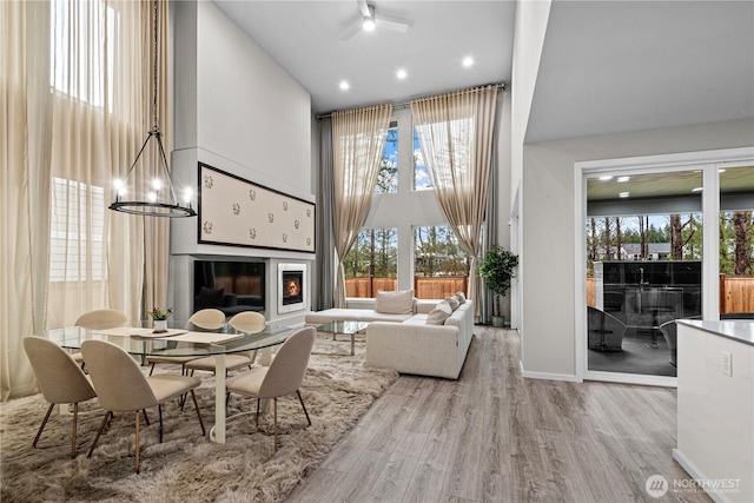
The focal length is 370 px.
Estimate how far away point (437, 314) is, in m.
3.957
